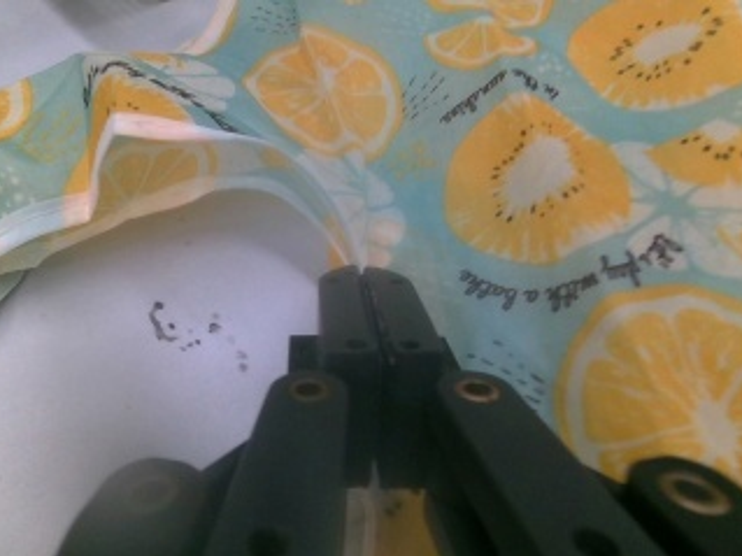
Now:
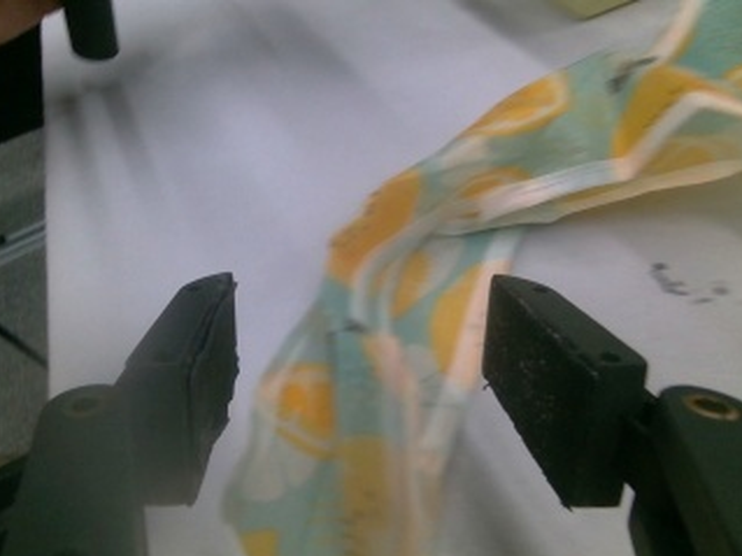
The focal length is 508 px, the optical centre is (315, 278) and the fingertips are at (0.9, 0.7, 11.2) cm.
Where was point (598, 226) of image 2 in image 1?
[106, 261]
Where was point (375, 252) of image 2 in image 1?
out of view
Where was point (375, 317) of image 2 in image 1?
out of view
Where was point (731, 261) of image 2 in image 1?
[236, 286]
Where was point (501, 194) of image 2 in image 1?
out of view
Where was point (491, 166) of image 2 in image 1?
out of view
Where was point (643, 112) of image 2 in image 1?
[95, 134]
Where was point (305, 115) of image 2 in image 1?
out of view
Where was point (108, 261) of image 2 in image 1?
out of view
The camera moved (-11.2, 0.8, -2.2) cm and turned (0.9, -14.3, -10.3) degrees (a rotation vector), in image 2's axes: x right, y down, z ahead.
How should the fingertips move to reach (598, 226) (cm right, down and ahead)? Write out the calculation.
Match in image 1: (106, 261)
Lens distortion: small
Corrected for the turn = (106, 261) rotated by (-0.9, 14.3, 10.3) degrees = (248, 246)
Disparity in x = 248 − 598 = -350 px
Pixels from centre = 248 − 315 = -67 px
Depth = (focal length × move right − pixels from centre × move ahead) ÷ disparity = (508 × (-11.2) − (-67) × (-2.2)) ÷ (-350) = (-5689.6 − 147.4) ÷ (-350) = -5837 ÷ (-350) = 16.7 cm
Right of the camera = (x − centre x) × depth ÷ focal length = (598 − 315) × 16.7 ÷ 508 = 9.3 cm
Down from the camera = (y − centre y) × depth ÷ focal length = (226 − 278) × 16.7 ÷ 508 = -1.7 cm
Offset = (right, down, depth) − fingertips = (9.3, -1.7, 16.7) − (0.9, 0.7, 11.2) = (8.4, -2.4, 5.5) cm
Is that point where the fingertips would close? no
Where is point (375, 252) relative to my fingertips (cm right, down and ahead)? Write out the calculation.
Match in image 1: out of view, so can't triangulate
Depth ≈ 17.0 cm
Right of the camera = (x − centre x) × depth ÷ focal length = (375 − 315) × 17.0 ÷ 508 = 2.0 cm
Down from the camera = (y − centre y) × depth ÷ focal length = (252 − 278) × 17.0 ÷ 508 = -0.9 cm
Offset = (right, down, depth) − fingertips = (2.0, -0.9, 17.0) − (0.9, 0.7, 11.2) = (1.1, -1.6, 5.8) cm
Is that point where the fingertips would close? no
